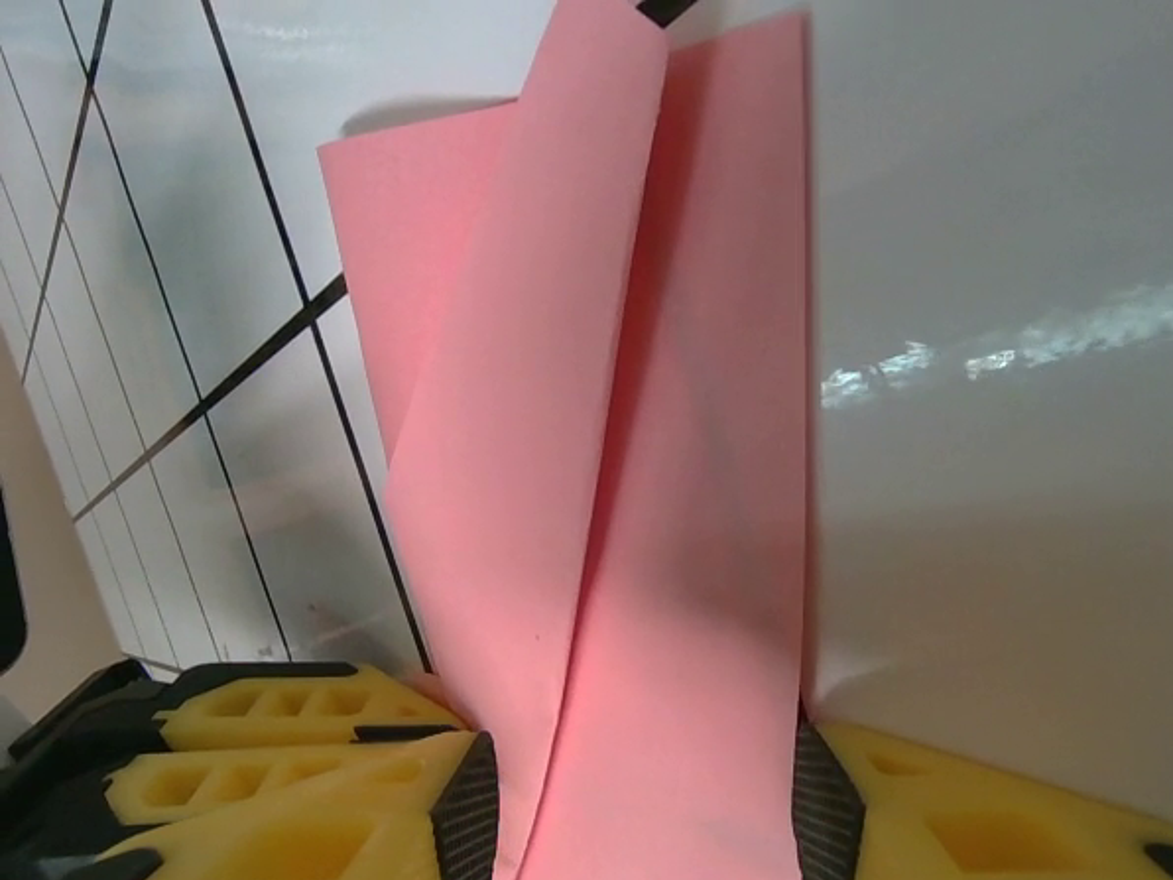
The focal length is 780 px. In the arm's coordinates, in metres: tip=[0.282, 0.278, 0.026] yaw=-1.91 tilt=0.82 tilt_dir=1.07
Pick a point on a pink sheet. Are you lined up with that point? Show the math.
Pink sheet: at (636, 628)
Spot straight below the gripper: (722, 717)
Gap right in the image ≈ -0.015 m
Gap up in the image ≈ 0.007 m
Image right, in the arm's axes = (cos(yaw), sin(yaw)) = (cos(-1.91), sin(-1.91)) = (-0.333, -0.943)
Image up, in the arm's axes = (-sin(yaw), cos(yaw)) = (0.943, -0.333)
Move = gap right · image right + gap up · image up = -0.015 · (-0.333, -0.943) + 0.007 · (0.943, -0.333) = (0.012, 0.012) m
Goal = tip + move = (0.282, 0.278) + (0.012, 0.012) = (0.294, 0.290) m
Distance to move = √(0.012² + 0.012²) = 0.017 m
Lined up (within 0.02 m)? 0.017 < 0.02, so yes
